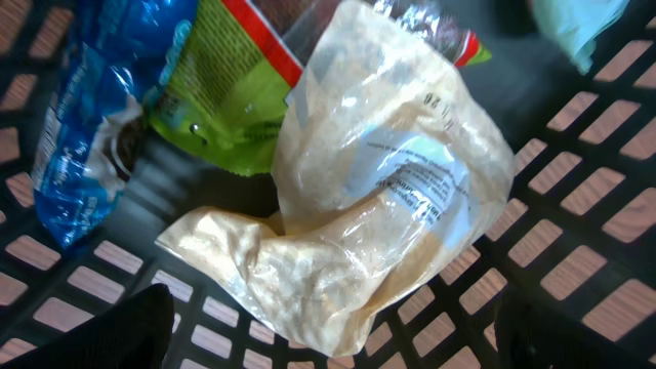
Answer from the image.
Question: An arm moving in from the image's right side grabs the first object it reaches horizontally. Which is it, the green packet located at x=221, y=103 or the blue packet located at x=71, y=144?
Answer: The green packet

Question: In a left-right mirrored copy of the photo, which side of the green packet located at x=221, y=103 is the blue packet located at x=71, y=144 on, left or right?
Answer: Right

